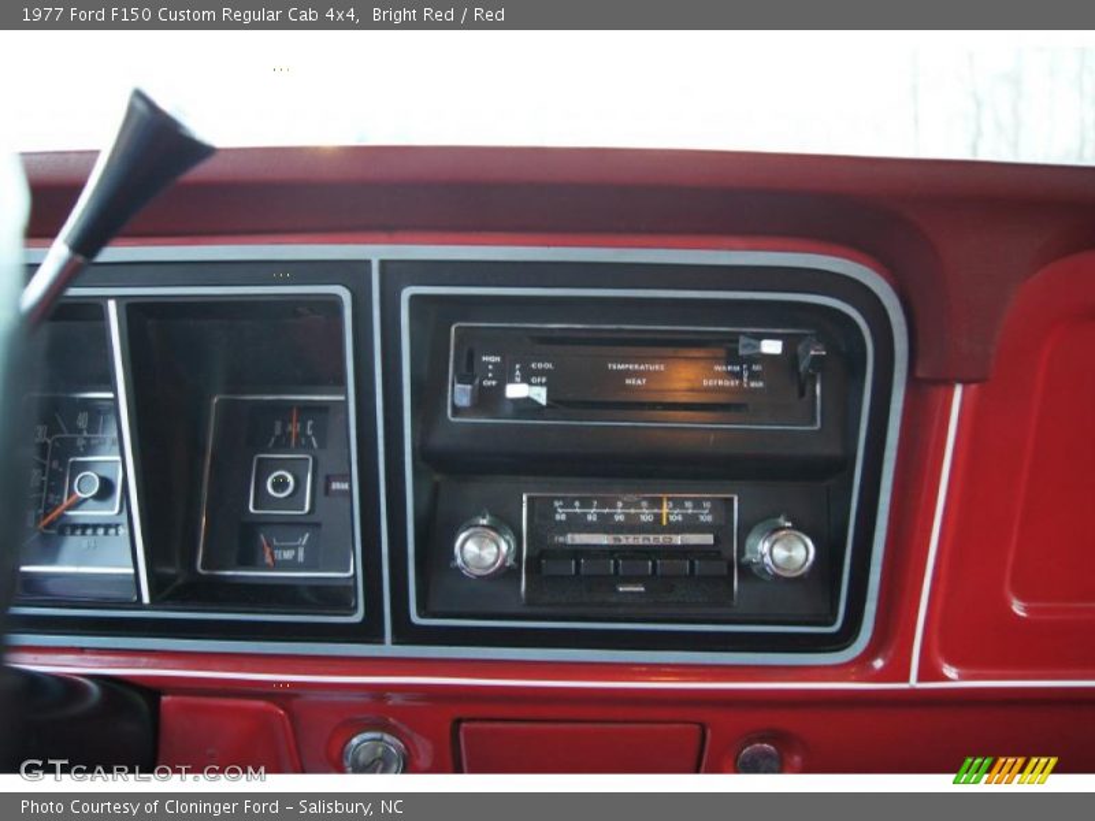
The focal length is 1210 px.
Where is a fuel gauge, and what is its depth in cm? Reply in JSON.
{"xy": [288, 426], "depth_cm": 65.0}
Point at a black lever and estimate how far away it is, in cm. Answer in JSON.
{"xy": [115, 196], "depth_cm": 41.8}
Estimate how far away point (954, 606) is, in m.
0.60
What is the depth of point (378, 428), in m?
0.59
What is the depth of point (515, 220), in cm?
56.1
